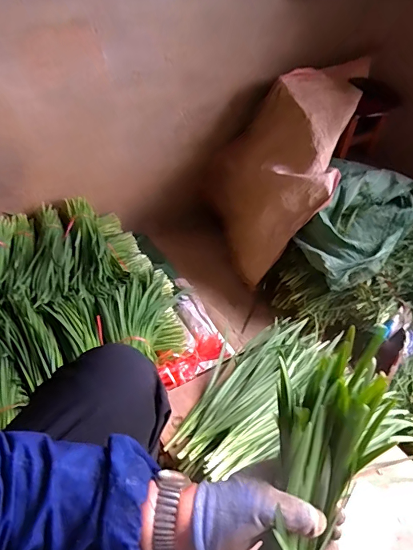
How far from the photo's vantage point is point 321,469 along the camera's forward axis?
0.366m

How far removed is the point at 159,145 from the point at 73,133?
0.303 metres

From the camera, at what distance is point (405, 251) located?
4.065ft

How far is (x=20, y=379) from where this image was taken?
2.781 ft

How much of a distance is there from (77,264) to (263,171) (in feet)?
2.104

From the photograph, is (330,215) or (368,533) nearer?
(368,533)

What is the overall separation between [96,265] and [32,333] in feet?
0.866

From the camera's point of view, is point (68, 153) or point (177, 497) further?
point (68, 153)

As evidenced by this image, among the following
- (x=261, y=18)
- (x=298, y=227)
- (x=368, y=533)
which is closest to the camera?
(x=368, y=533)

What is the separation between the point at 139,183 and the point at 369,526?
1289 millimetres

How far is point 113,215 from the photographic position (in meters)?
1.373

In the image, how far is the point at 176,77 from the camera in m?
1.313

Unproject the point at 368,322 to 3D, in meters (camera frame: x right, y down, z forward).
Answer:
(0.471, 0.140, 1.156)

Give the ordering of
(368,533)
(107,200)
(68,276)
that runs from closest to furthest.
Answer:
(368,533) → (68,276) → (107,200)

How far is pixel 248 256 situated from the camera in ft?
4.293

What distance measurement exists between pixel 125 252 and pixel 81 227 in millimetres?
168

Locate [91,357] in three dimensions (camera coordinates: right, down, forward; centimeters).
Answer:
(-15.0, 10.7, 51.7)

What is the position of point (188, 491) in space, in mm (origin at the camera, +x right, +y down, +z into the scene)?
(-16, 200, 363)

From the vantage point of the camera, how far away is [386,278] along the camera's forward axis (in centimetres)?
119.1

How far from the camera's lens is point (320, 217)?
3.736ft

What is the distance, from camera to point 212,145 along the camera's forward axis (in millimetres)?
1512

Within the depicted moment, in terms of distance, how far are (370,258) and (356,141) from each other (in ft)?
2.218

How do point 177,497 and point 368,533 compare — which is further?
point 368,533
